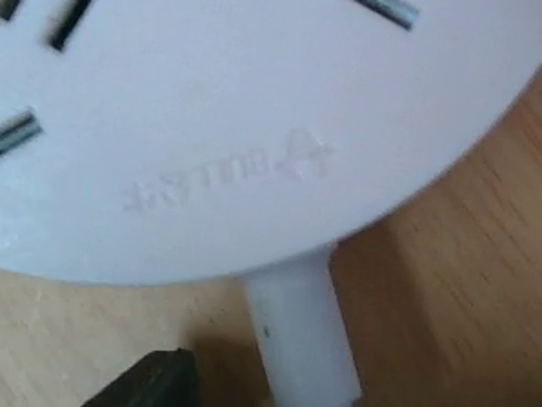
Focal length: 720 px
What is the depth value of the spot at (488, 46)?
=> 68 mm
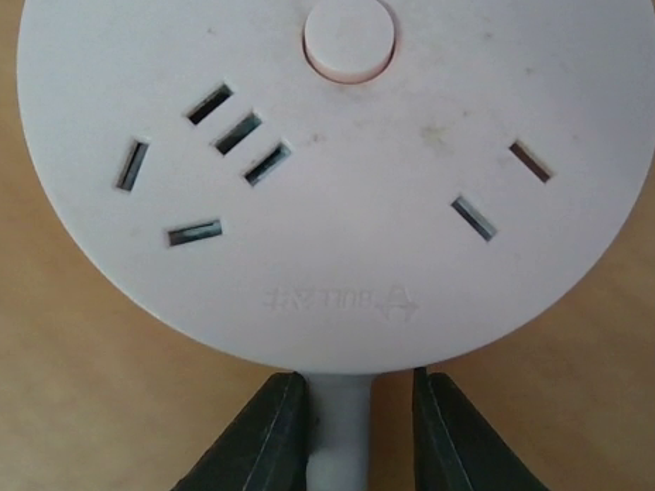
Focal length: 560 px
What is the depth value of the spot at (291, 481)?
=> 85 mm
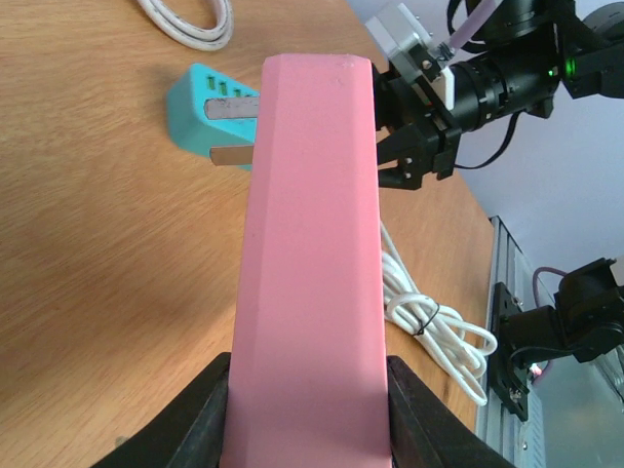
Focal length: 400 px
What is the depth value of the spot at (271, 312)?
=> 80 mm
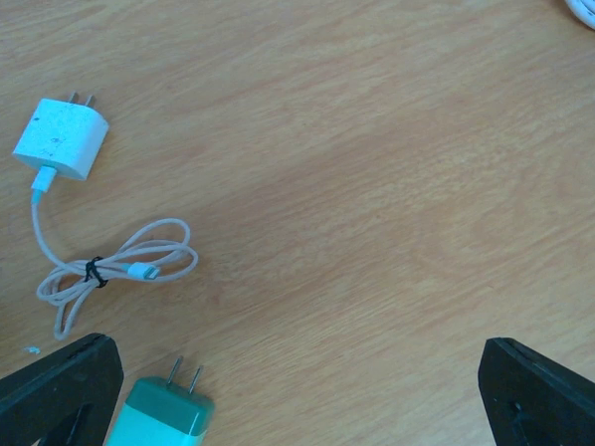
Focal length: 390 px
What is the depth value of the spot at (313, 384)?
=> 218 mm
